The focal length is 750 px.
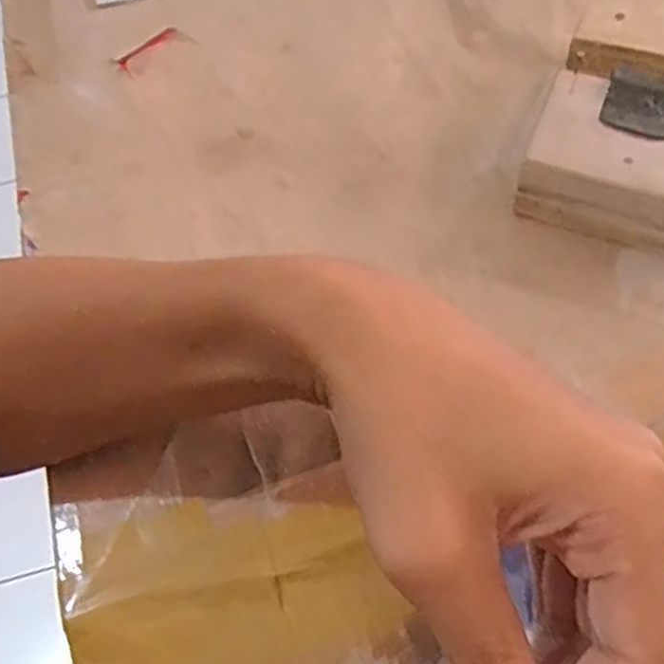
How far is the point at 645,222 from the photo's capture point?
0.306m

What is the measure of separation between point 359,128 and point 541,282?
0.144 m

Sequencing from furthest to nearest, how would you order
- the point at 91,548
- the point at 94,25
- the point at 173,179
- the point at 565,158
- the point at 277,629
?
the point at 94,25, the point at 173,179, the point at 565,158, the point at 91,548, the point at 277,629

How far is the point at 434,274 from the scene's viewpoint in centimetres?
33.2

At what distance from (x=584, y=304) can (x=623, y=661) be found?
17.2 centimetres

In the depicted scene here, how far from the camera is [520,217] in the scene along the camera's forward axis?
339 mm

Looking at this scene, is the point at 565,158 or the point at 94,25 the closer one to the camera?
the point at 565,158

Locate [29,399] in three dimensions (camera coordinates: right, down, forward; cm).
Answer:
(-10.2, 2.3, 25.8)

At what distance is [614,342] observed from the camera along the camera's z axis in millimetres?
297

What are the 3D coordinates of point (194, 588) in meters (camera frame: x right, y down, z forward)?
(-0.048, 0.091, 0.264)

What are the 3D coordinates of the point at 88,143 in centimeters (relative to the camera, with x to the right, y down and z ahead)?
(-12.9, -10.0, 40.8)

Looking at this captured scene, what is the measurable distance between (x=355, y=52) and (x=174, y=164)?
0.135 meters

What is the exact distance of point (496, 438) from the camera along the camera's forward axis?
0.178m

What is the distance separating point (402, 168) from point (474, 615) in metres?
0.252

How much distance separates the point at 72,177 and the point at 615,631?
333 millimetres

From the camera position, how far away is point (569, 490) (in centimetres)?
17.0

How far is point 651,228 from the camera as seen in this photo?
1.006ft

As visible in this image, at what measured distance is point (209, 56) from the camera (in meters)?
0.449

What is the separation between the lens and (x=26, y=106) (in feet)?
1.375

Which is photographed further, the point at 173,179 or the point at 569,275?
the point at 173,179

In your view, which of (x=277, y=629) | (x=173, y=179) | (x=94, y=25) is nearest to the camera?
(x=277, y=629)

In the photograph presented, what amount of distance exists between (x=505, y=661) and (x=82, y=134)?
1.146 feet
